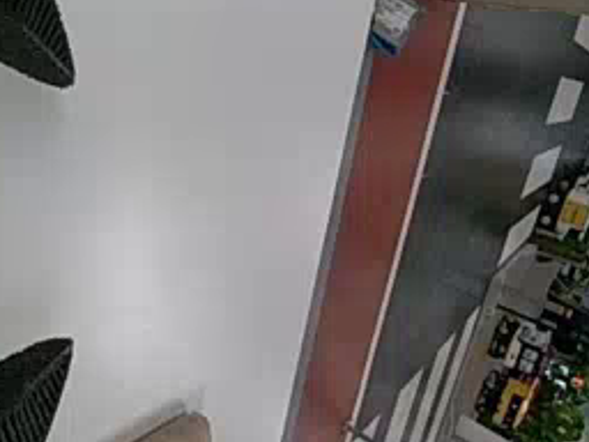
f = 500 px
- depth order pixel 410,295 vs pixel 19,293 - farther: pixel 410,295
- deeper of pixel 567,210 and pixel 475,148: pixel 567,210
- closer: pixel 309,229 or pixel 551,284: pixel 309,229
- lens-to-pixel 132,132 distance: 29 cm
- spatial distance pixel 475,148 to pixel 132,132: 391 cm
